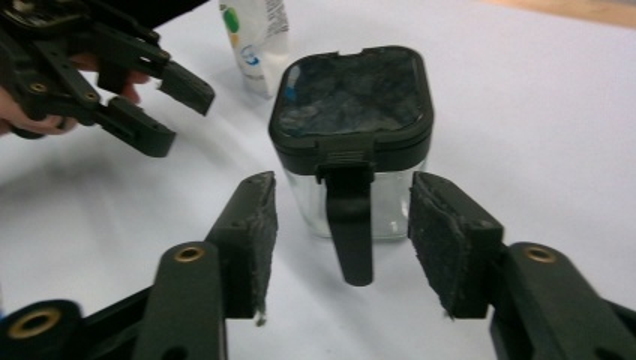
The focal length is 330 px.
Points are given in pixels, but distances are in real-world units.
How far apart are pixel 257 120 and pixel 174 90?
0.247 ft

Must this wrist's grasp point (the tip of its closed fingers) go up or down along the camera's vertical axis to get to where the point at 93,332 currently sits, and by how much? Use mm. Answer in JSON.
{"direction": "down", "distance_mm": 21}

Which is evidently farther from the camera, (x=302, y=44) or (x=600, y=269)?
(x=302, y=44)

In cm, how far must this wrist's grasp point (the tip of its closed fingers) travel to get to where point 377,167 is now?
3.4

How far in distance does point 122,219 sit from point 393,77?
0.22 meters

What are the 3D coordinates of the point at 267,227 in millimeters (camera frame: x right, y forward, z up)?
(-13, 83, -12)

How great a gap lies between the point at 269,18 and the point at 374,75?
154mm

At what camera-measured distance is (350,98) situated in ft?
0.50

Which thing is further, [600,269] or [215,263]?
[600,269]

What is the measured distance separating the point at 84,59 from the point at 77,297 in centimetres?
16.4

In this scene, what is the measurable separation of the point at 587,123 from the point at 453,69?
0.11 m

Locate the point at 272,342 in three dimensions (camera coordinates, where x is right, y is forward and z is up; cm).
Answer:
(-2.4, 17.2, -8.6)

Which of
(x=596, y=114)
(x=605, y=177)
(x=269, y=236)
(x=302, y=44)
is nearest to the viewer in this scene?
(x=269, y=236)

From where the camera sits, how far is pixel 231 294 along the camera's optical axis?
7.3 centimetres

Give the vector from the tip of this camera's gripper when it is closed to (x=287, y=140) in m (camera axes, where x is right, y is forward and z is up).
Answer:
(-0.022, 0.030, 0.024)

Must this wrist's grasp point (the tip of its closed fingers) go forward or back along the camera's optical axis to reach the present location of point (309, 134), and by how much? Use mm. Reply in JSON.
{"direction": "forward", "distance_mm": 29}

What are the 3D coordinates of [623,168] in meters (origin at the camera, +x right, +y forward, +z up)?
(0.188, 0.199, 0.007)

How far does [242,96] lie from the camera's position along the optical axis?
323 millimetres

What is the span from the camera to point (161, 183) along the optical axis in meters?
0.26

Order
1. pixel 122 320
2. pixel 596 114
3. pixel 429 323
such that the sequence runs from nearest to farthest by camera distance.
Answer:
pixel 122 320 < pixel 429 323 < pixel 596 114

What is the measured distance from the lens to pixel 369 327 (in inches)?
6.61

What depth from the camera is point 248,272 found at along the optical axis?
7.1cm

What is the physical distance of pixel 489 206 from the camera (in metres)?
0.20

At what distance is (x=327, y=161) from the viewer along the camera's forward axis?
128 mm

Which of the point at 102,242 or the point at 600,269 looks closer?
the point at 600,269

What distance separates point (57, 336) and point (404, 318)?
0.500 feet

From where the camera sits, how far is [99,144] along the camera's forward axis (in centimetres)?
31.3
